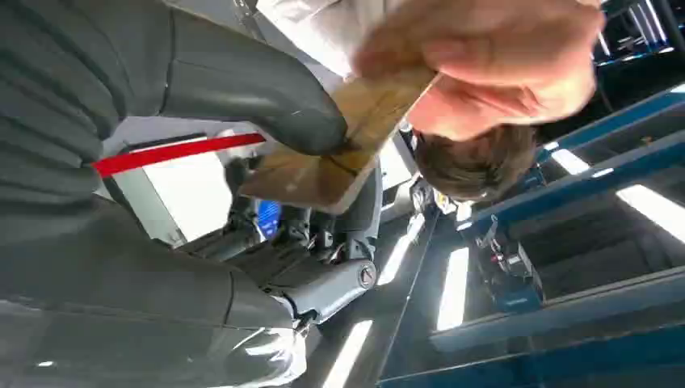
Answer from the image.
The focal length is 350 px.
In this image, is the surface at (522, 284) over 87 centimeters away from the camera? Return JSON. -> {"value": true}
